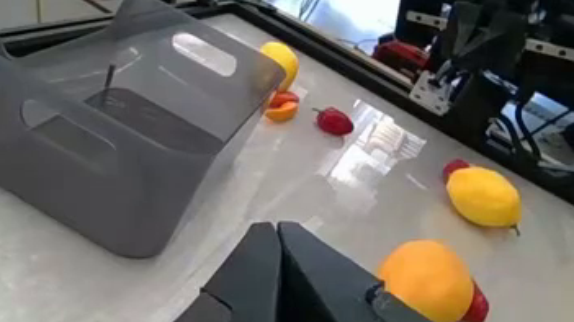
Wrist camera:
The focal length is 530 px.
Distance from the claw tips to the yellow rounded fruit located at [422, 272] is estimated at 22.6 centimetres.
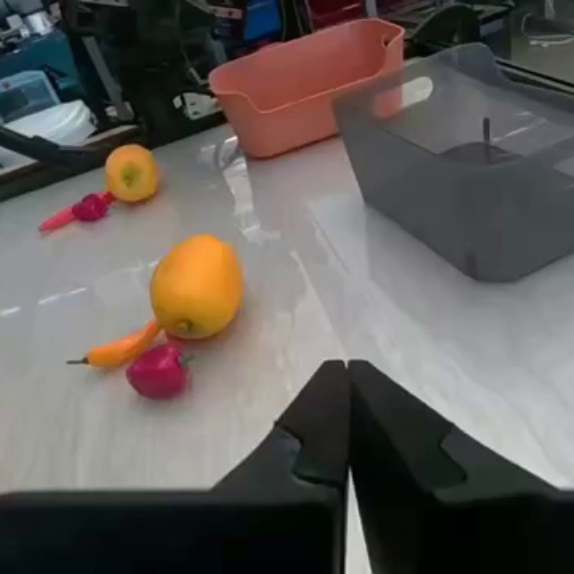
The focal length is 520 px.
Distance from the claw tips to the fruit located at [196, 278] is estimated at 21.4 centimetres.
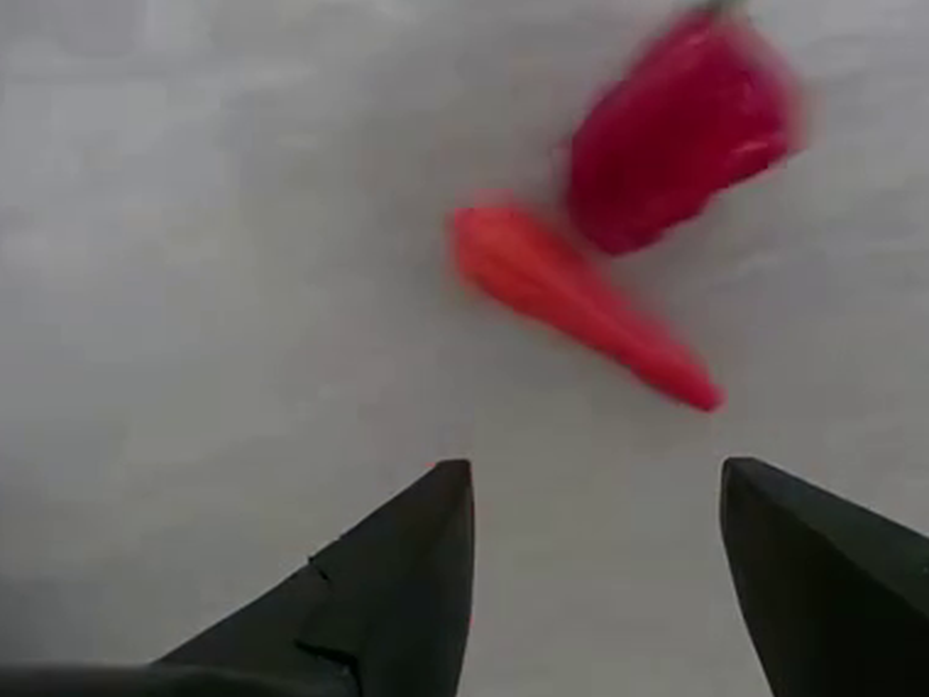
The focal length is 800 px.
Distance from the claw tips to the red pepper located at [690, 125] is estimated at 5.6 centimetres.
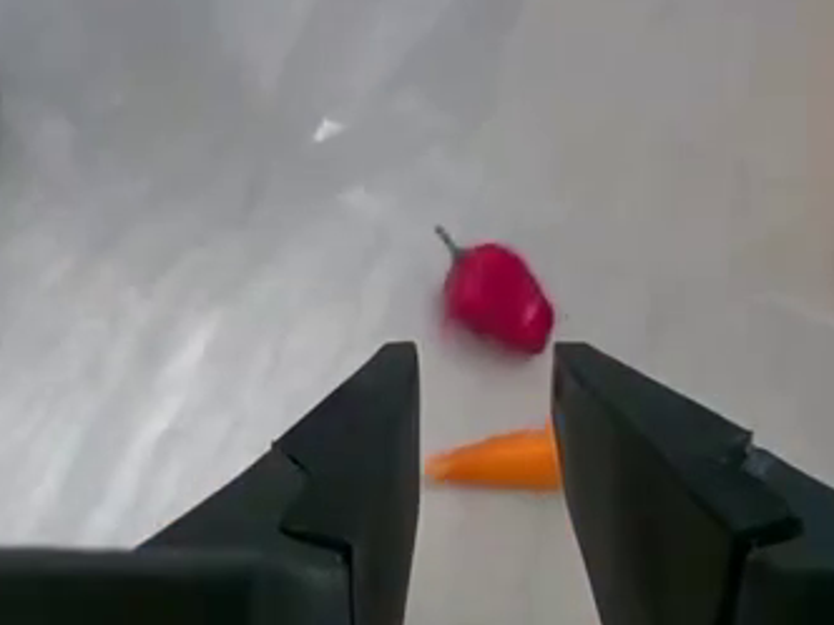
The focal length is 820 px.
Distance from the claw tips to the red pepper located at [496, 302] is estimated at 14.1 centimetres.
